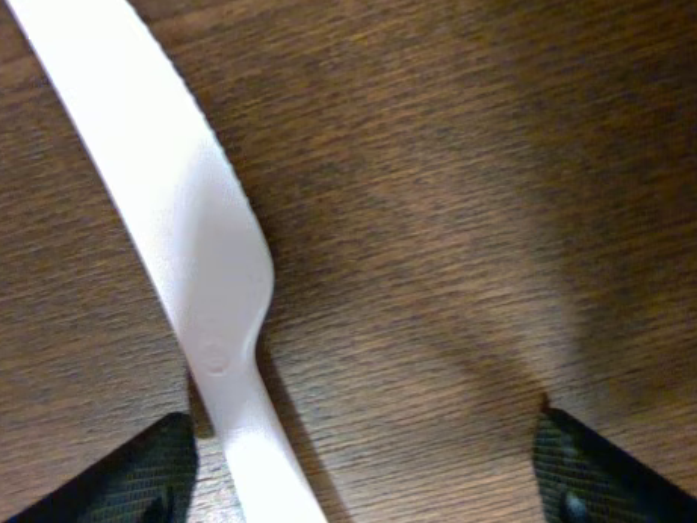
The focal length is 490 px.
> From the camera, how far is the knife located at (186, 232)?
About 9.0 cm
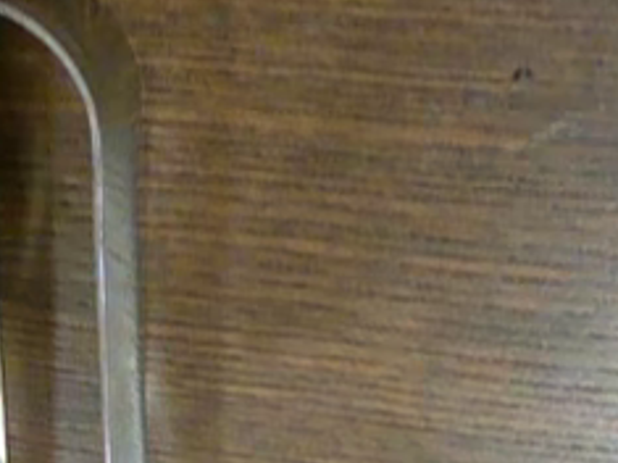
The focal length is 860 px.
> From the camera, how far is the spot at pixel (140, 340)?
About 11.3 cm
